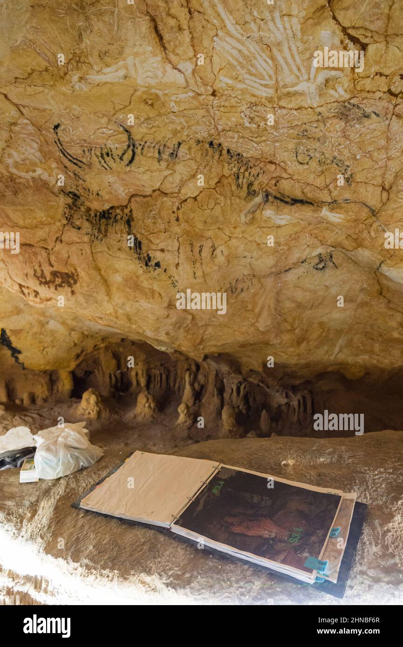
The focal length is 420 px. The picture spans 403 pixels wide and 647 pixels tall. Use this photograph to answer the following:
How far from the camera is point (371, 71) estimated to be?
2268 millimetres

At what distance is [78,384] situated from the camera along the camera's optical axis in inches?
231

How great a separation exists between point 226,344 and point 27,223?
2.15 metres

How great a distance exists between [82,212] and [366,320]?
105 inches

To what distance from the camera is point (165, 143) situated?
9.59 ft

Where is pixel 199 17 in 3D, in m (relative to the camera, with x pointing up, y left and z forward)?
(1.64, 0.01, 2.23)

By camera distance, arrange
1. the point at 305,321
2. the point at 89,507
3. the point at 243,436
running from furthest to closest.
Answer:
the point at 243,436 → the point at 305,321 → the point at 89,507

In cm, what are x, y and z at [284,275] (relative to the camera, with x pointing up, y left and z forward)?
(41, -71, 355)

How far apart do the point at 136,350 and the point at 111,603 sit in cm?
389

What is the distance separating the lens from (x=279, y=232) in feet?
10.5

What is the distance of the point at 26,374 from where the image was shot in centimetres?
557

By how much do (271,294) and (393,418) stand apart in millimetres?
2162

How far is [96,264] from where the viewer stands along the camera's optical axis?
367 centimetres

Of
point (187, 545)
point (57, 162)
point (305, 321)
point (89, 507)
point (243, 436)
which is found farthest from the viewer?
point (243, 436)

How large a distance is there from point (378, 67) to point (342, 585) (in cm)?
259

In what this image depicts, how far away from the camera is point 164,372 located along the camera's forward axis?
18.8 ft

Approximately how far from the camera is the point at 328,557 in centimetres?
197

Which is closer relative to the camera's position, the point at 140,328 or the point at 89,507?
the point at 89,507

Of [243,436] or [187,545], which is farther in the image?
[243,436]

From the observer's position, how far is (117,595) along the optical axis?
2.01 meters

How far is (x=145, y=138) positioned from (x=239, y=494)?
244cm

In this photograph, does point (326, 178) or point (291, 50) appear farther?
point (326, 178)

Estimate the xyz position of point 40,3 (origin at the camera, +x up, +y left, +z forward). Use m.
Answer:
(1.70, 0.85, 2.21)
